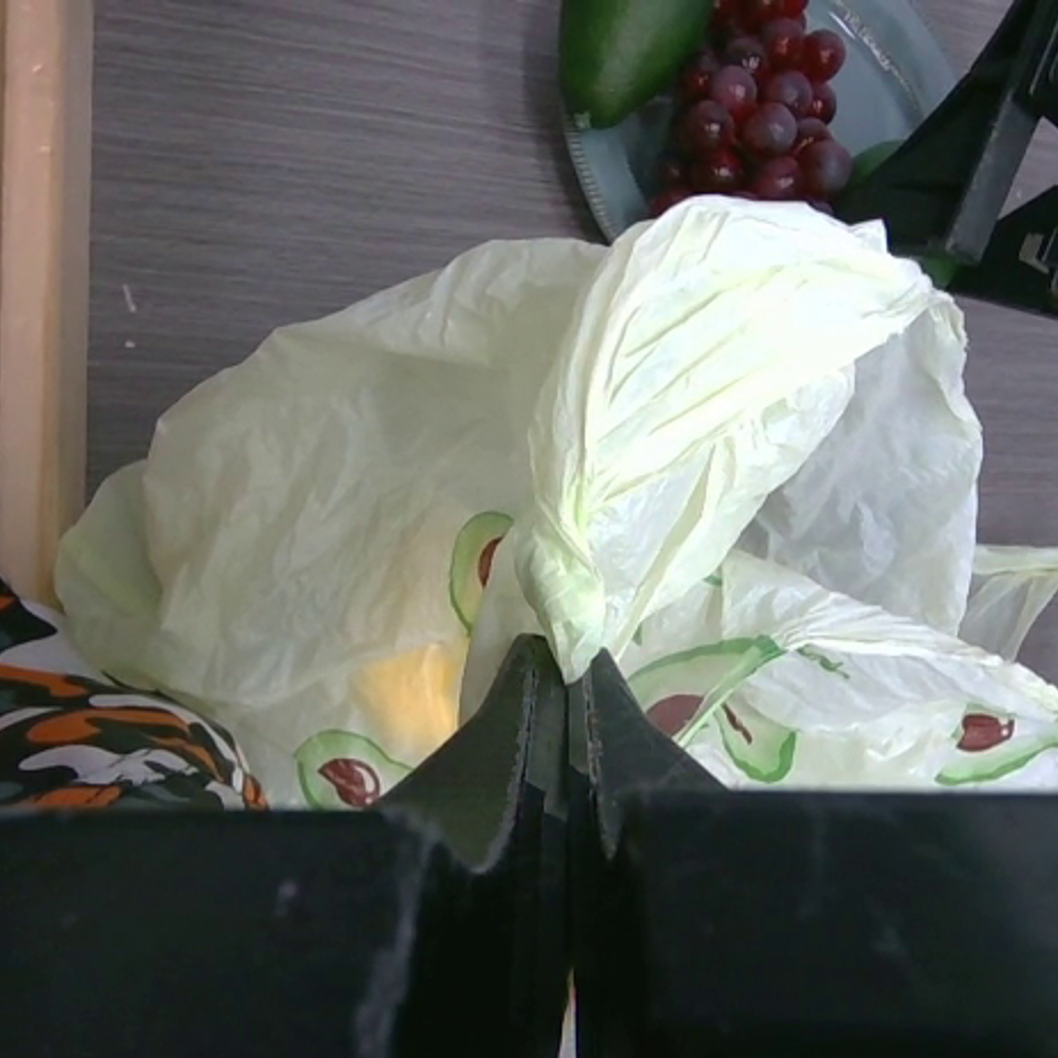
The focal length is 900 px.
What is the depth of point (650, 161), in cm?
39.1
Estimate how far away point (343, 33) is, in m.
0.371
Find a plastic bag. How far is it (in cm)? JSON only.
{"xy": [684, 446], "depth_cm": 14.8}
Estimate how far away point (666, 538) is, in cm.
15.6
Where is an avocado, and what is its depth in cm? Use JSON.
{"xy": [622, 46], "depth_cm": 34.0}
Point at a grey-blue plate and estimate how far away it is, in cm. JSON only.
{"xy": [896, 74], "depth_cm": 44.6}
